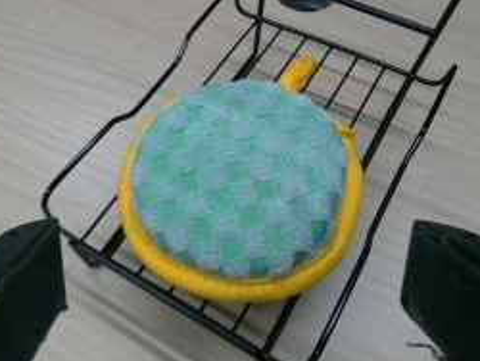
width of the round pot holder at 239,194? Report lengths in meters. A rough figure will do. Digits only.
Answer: 0.12
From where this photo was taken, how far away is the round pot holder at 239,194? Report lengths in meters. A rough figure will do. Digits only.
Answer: 0.19
